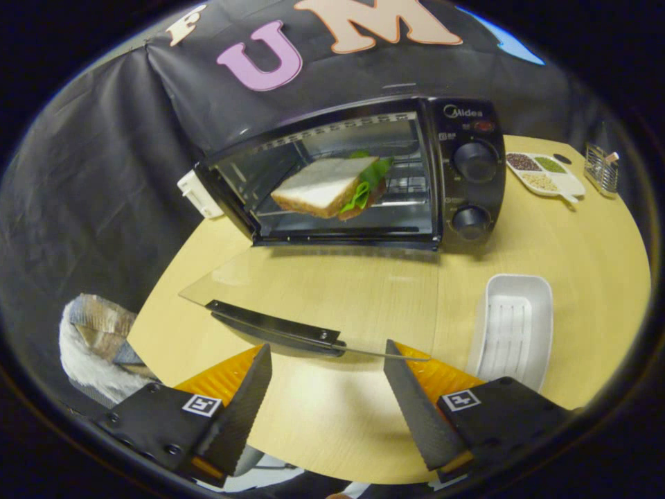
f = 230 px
**Question:** nearer the camera? the spot at (359, 238) or the empty white ribbed tray @ (512, 328)
Tell me briefly.
**Answer:** Pretty sure it's the empty white ribbed tray @ (512, 328).

**Question:** The black toaster oven @ (466, 176) vs the spot at (423, 296): is the first one farther from the camera? Yes or no?
**Answer:** No

**Question:** The spot at (229, 254) is how far from the camera (cm)? Roughly is fine. Tell me briefly.
**Answer:** Depth: 41 centimetres.

**Question:** distance camera the spot at (258, 272)
In cm, please. Roughly is fine. Tell me briefly.
**Answer:** I'd say 35 centimetres.

**Question:** what is distance between the empty white ribbed tray @ (512, 328) and the black toaster oven @ (466, 176)
In cm, please. Roughly is fine. Tell me briefly.
**Answer:** It comes to 17 centimetres.

